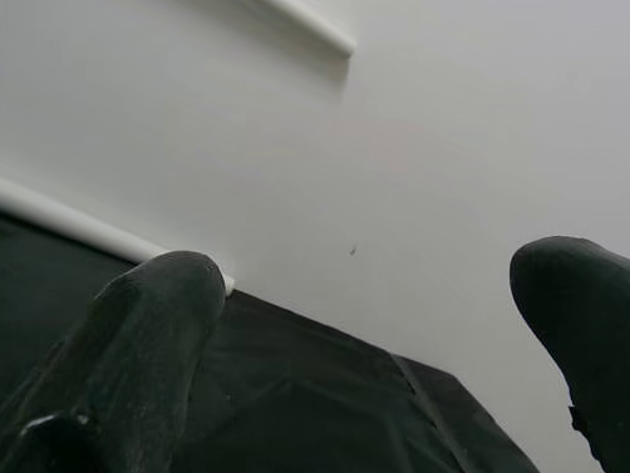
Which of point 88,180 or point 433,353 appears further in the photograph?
point 433,353

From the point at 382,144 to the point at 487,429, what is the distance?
0.357m

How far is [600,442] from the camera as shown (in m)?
0.076

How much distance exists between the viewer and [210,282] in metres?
0.092

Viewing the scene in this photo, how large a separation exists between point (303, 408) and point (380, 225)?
296 millimetres

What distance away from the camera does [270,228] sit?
0.637 m

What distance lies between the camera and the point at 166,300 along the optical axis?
0.075 m

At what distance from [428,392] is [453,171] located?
27.7 centimetres

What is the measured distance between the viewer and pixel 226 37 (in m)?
0.571

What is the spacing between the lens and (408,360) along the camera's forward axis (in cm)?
68.9

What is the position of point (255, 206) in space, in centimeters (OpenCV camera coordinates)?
(-7.4, -3.8, 62.8)

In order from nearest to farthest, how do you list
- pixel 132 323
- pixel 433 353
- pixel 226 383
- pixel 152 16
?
1. pixel 132 323
2. pixel 226 383
3. pixel 152 16
4. pixel 433 353

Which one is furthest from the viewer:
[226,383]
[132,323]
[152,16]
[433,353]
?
[433,353]

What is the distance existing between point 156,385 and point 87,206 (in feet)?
1.904

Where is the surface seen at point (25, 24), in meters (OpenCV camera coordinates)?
(-0.314, -0.230, 0.542)

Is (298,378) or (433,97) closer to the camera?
(298,378)

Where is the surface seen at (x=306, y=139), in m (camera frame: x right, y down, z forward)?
(-0.010, -0.119, 0.617)

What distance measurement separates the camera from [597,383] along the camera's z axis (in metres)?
0.077

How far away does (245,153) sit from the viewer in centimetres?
61.1

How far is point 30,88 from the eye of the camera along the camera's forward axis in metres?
0.557

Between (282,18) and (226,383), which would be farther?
(282,18)

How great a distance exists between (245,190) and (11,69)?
285 millimetres
